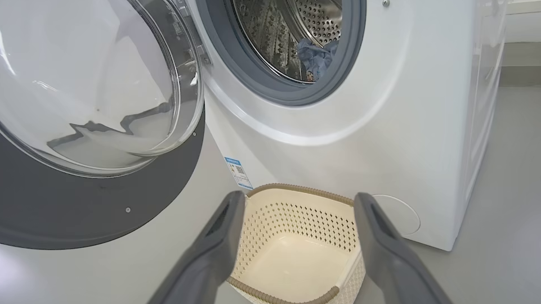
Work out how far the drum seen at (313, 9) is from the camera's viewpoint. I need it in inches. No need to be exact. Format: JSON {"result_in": 27}
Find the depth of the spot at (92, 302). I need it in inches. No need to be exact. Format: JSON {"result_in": 26}
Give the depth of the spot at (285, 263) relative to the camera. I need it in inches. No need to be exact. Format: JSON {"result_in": 22}
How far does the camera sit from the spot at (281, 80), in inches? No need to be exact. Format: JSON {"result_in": 22}
